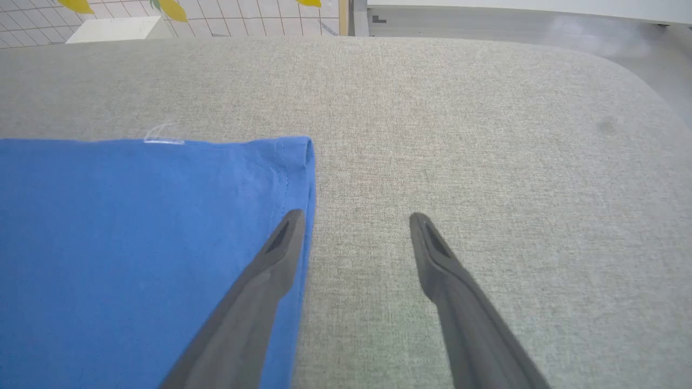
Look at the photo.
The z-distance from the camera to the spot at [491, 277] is 12 centimeters.
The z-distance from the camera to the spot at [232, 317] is 6 centimeters.
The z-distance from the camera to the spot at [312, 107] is 18 centimeters.
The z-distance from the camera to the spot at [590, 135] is 18 centimeters.
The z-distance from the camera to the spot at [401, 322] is 11 centimeters.
